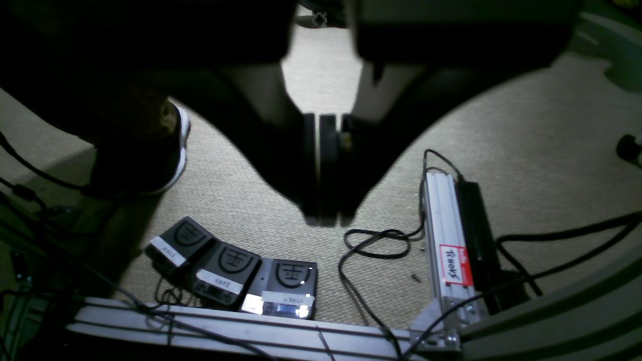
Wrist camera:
A string stretched from the aluminium rail at pixel x=443, y=210 to the point at x=233, y=281 would measure 46cm.
A string stretched from the point at x=366, y=293 to the shoe at pixel x=151, y=145 would measure 64cm.
A string stretched from the point at x=185, y=145 to the point at x=97, y=304 would measure 43cm.
A string stretched from the point at x=369, y=205 to the point at x=533, y=99 would measure 70cm.
Looking through the camera, the shoe at pixel x=151, y=145 is about 70cm away.
The photo places the point at x=535, y=252 at a depth of 60cm.
